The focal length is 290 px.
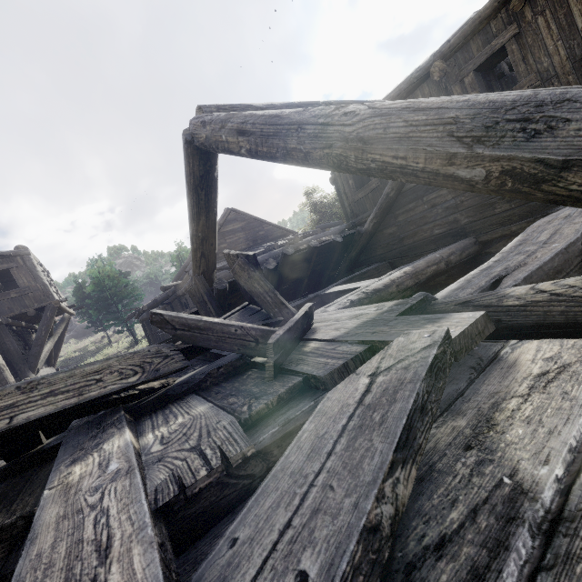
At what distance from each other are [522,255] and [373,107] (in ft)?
6.44

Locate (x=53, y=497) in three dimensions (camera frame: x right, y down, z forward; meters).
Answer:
(-0.98, 0.85, 1.19)

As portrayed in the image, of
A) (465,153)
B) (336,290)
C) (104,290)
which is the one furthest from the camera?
(104,290)

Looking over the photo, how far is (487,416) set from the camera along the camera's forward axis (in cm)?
104

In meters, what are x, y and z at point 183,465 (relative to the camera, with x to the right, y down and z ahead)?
(-0.38, 0.62, 1.04)

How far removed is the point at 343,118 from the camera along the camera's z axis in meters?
1.81

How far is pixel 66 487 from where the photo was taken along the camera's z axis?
123 centimetres

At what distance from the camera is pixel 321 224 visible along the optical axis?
74.6ft

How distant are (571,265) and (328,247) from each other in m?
5.65

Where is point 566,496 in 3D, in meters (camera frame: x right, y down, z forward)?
(0.65, 0.48, 0.69)

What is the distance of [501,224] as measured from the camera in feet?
17.7

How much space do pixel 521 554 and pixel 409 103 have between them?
182 cm

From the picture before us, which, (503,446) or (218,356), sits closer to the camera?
(503,446)

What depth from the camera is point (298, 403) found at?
4.67 ft

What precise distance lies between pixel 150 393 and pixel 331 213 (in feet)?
76.3

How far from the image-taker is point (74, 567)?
77 centimetres

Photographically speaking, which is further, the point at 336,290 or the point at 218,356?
the point at 336,290

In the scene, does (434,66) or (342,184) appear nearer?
(434,66)

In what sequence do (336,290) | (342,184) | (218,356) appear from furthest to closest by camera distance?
(342,184)
(336,290)
(218,356)

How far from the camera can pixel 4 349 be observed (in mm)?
12477

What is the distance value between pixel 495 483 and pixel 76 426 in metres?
2.43

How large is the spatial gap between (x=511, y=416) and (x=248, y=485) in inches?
39.2

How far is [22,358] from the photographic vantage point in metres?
12.8
